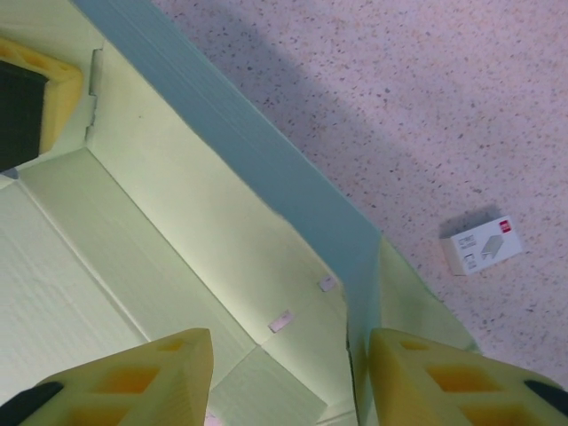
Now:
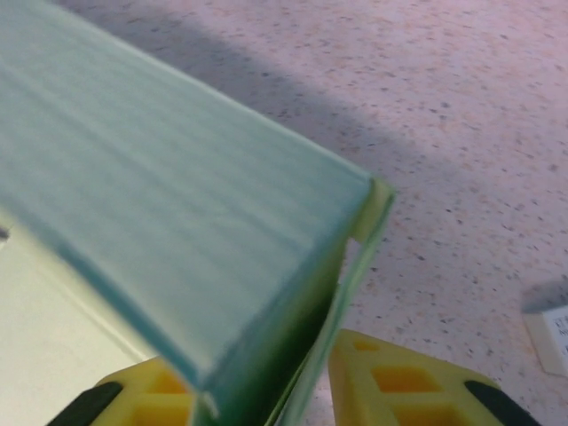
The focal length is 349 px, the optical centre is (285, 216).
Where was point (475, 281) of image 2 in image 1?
[409, 220]
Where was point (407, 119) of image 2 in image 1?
[360, 102]
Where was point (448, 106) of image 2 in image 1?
[389, 91]
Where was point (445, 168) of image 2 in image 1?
[388, 139]
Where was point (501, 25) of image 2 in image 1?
[426, 24]
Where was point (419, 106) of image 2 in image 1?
[368, 92]
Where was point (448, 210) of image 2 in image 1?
[391, 171]
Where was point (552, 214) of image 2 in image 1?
[459, 169]
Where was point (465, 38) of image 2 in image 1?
[400, 35]
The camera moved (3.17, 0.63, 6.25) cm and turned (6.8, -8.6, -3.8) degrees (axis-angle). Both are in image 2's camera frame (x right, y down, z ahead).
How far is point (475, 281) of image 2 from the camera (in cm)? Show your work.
Same point in image 1: (409, 220)
Lens distortion: small
Corrected for the turn = (409, 220) rotated by (-6.8, 8.6, 3.8) degrees = (471, 274)
Shift in y = 274 − 281 = -7 px, too small to triangulate
Depth ≈ 18.2 cm
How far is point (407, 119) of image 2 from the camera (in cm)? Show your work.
Same point in image 1: (360, 102)
Lens distortion: small
Corrected for the turn = (360, 102) rotated by (-6.8, 8.6, 3.8) degrees = (420, 149)
Shift in y = 149 − 119 = 30 px
Pixels from centre = 149 − 216 = -67 px
Depth = (focal length × move down − pixels from centre × move ahead) / shift = (349 × 0.63 − (-67) × 6.25) / 30 = (219.87 − (-418.75)) / 30 = 638.62 / 30 = 21.3 cm
